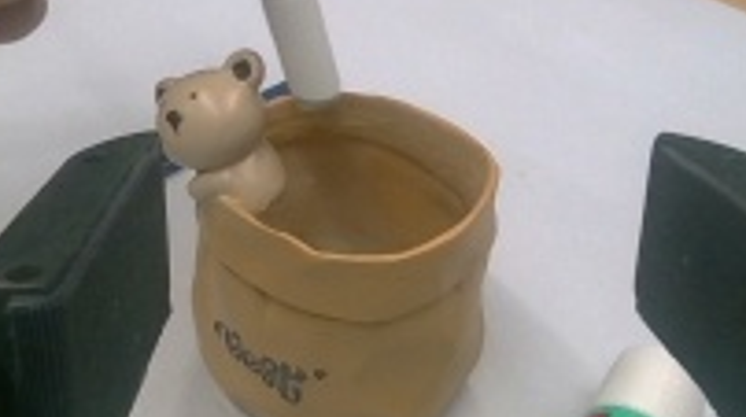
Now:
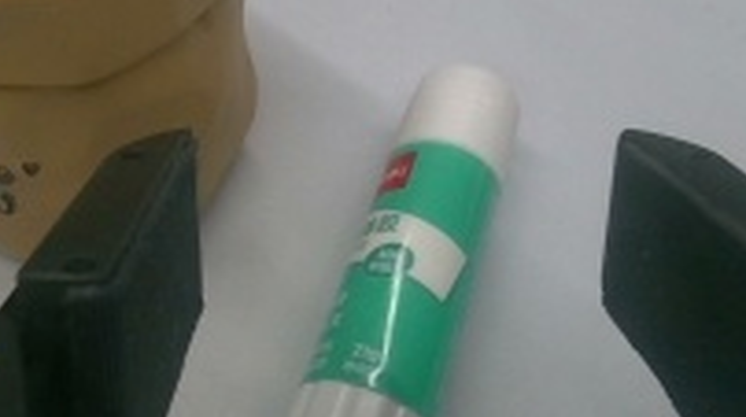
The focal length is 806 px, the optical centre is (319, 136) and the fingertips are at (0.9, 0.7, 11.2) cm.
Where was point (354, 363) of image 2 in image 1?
out of view
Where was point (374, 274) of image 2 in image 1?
out of view
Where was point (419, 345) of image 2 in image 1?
out of view
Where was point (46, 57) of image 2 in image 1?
[352, 301]
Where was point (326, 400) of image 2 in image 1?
out of view
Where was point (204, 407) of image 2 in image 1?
out of view
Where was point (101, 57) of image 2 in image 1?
[387, 306]
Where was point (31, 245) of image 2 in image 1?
out of view
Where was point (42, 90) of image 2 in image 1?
[342, 322]
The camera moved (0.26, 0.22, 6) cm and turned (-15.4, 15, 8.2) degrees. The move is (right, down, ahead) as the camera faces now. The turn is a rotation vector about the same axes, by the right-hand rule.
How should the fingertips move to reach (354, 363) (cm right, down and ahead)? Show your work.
In image 1: out of view, so can't triangulate
Depth by eye ≈ 13.4 cm
Right of the camera = (x - centre x) * depth / focal length = (354 - 319) * 13.4 / 806 = 0.6 cm
Down from the camera = (y - centre y) * depth / focal length = (363 - 136) * 13.4 / 806 = 3.8 cm
From the fingertips = (right, down, depth) - fingertips = (0.6, 3.8, 13.4) - (0.9, 0.7, 11.2) = (-0.3, 3.1, 2.2) cm
Between the fingers? no
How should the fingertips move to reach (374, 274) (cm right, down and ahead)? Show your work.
In image 1: out of view, so can't triangulate
Depth by eye ≈ 14.6 cm
Right of the camera = (x - centre x) * depth / focal length = (374 - 319) * 14.6 / 806 = 1.0 cm
Down from the camera = (y - centre y) * depth / focal length = (274 - 136) * 14.6 / 806 = 2.5 cm
From the fingertips = (right, down, depth) - fingertips = (1.0, 2.5, 14.6) - (0.9, 0.7, 11.2) = (0.1, 1.8, 3.4) cm
Between the fingers? no
